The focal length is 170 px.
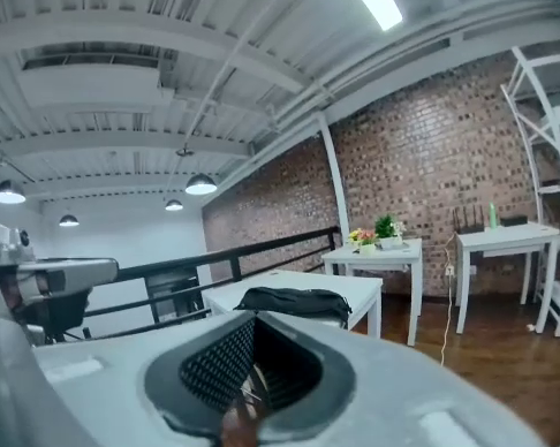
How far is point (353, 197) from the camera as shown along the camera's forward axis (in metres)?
2.143

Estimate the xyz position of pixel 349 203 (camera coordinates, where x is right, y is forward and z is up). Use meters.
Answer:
(0.899, 2.186, 0.257)

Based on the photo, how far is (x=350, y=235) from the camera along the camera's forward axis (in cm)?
164.6

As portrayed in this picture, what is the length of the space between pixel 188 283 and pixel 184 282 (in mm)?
164

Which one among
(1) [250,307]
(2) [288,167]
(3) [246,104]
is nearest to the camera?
(1) [250,307]

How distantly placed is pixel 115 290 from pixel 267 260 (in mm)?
4779

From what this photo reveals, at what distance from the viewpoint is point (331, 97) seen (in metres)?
1.993

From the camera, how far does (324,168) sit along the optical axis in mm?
2395

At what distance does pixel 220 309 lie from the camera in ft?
2.364

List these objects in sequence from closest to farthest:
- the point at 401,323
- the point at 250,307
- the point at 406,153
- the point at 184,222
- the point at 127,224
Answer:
the point at 250,307, the point at 401,323, the point at 406,153, the point at 127,224, the point at 184,222

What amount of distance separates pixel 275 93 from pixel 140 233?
5.413 m

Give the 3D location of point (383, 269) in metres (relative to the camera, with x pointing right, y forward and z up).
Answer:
(0.812, 1.261, -0.351)

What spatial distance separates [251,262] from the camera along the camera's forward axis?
401.0 centimetres

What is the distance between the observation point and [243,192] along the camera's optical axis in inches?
154.80

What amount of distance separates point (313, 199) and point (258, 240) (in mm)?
1650

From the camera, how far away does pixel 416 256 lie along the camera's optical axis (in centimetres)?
102.2

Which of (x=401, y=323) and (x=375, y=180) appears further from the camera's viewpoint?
(x=375, y=180)

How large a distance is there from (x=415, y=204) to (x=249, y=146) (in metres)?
3.090

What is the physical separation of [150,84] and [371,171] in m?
2.528

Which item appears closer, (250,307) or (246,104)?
(250,307)

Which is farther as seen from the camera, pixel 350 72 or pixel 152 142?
pixel 152 142

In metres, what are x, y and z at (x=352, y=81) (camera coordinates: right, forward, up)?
(0.849, 1.588, 1.581)

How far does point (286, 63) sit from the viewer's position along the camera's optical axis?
1630 millimetres
